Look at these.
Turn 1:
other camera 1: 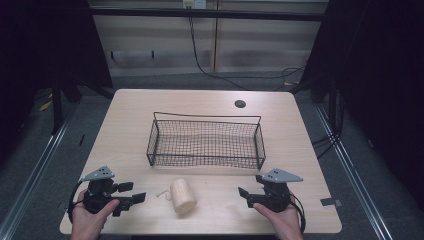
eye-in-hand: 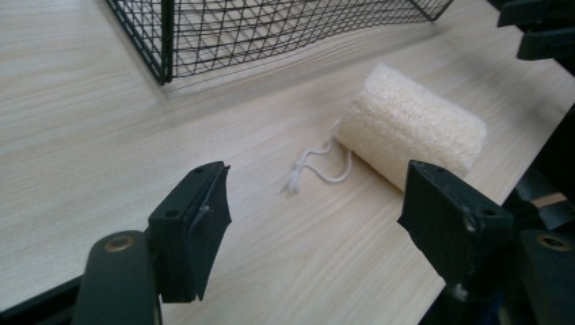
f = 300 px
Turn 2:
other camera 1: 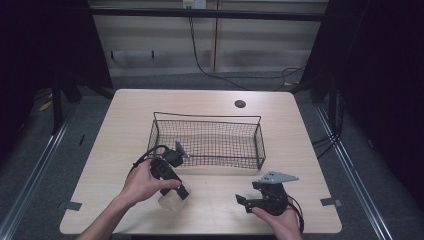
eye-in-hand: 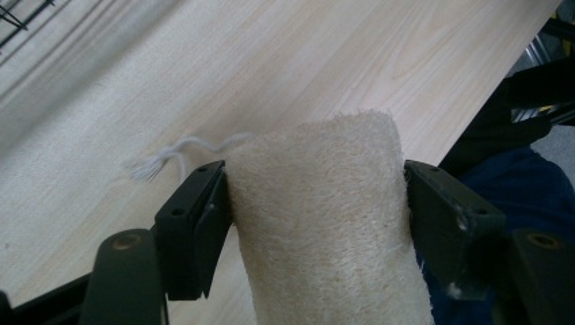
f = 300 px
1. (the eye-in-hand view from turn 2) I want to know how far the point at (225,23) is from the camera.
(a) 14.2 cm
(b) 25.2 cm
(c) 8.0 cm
a
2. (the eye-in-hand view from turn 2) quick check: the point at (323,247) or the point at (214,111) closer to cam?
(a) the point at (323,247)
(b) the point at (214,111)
a
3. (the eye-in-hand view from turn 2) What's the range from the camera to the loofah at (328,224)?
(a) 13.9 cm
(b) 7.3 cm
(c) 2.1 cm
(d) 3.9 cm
b
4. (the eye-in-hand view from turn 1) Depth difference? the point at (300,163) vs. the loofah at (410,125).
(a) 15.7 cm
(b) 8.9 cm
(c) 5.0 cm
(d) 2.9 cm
d
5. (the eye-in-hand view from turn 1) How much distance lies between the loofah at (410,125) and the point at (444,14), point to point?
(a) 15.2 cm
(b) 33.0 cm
b
